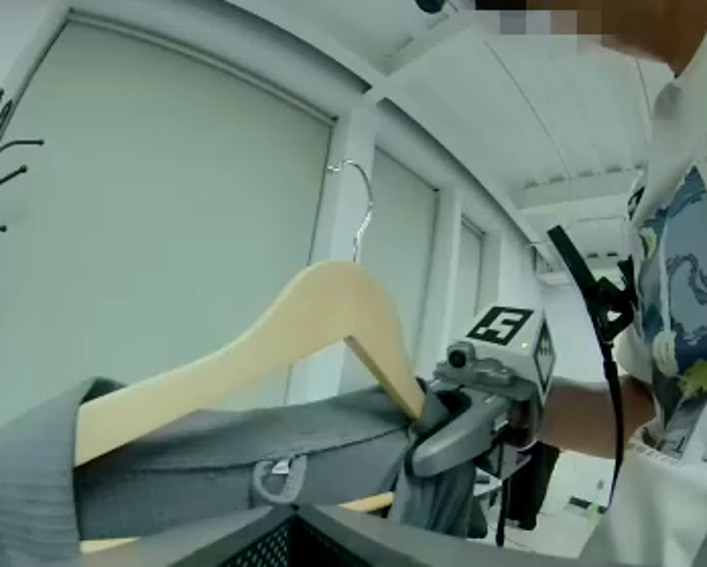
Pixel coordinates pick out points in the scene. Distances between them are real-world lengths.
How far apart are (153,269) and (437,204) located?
1.73 metres

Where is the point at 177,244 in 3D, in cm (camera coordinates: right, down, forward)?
(-64.7, -17.1, 105.4)

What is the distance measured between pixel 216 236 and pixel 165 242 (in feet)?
0.66

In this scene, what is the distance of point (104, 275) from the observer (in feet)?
2.85

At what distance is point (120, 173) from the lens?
0.94 m

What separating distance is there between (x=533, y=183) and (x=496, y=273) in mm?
696

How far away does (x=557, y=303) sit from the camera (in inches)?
111.82

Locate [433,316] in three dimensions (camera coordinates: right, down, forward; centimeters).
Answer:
(48.5, 18.5, 186.3)

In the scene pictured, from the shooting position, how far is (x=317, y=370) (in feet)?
4.09

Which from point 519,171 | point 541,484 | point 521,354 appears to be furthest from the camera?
point 519,171

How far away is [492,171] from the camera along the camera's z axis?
2073 mm

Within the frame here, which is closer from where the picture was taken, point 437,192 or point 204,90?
point 204,90

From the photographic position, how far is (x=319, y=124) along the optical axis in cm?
156.2

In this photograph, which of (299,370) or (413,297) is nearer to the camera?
(299,370)

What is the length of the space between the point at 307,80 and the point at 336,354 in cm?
128.9

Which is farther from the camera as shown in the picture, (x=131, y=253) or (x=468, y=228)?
(x=468, y=228)

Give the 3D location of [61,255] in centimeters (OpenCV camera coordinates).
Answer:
(-96.6, -15.7, 78.1)

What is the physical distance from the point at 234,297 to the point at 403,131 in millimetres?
1288

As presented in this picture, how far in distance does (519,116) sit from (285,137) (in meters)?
1.26

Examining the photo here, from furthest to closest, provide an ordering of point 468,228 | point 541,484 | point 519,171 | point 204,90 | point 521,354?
point 468,228 → point 519,171 → point 541,484 → point 204,90 → point 521,354

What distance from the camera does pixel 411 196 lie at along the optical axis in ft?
6.32

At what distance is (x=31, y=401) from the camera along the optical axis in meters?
0.63

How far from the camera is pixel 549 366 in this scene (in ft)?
0.89
